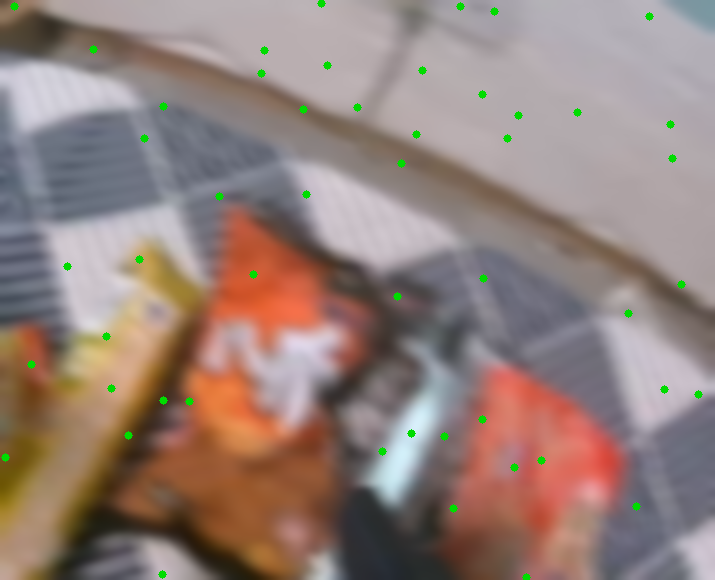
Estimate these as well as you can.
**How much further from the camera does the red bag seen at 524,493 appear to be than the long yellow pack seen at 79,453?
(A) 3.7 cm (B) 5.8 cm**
(B)

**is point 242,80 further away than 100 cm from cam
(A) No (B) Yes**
(A)

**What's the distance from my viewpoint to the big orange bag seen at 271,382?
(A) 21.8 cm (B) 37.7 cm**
(A)

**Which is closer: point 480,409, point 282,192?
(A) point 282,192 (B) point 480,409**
(B)

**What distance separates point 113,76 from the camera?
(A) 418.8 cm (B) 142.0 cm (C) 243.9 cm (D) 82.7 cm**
(D)

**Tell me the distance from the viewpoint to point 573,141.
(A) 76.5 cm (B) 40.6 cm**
(A)

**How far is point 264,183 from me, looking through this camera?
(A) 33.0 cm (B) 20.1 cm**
(A)

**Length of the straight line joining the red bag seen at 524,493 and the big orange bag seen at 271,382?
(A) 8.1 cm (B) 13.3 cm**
(B)

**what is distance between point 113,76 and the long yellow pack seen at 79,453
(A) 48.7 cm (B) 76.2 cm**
(B)

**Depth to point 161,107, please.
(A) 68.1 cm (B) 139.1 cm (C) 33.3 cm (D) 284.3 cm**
(C)

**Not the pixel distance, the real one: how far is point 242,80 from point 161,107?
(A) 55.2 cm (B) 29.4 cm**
(A)

